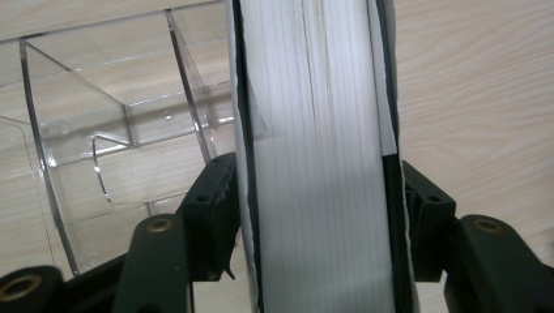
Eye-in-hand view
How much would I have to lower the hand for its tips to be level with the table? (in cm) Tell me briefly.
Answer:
The drop is 17.0 cm.
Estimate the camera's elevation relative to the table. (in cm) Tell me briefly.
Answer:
It's 28.2 cm up.
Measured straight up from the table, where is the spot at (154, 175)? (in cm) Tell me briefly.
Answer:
Its height is 0.0 cm.
